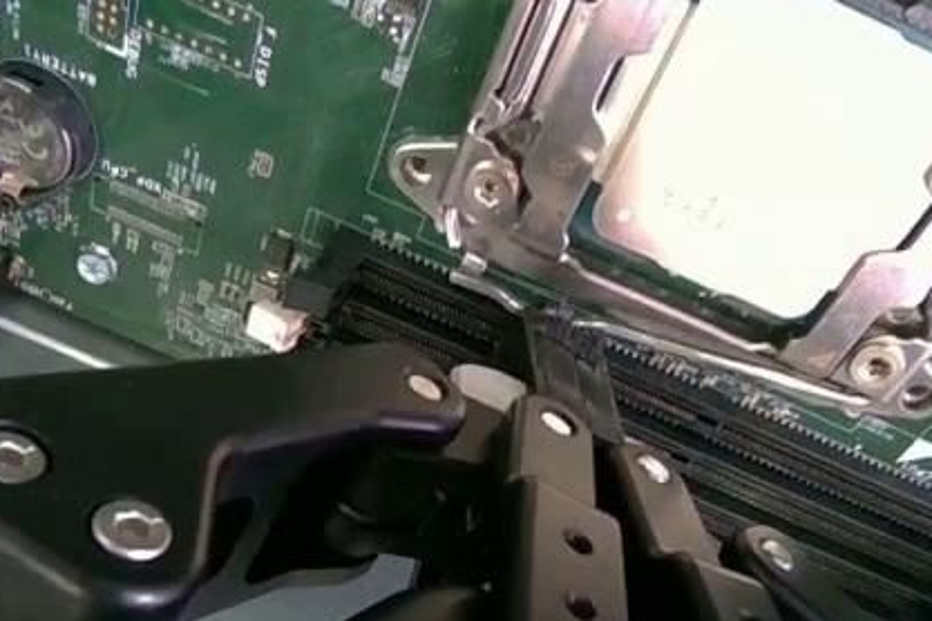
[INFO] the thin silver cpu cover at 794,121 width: 4.4 cm
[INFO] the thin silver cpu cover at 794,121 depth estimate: 12.2 cm
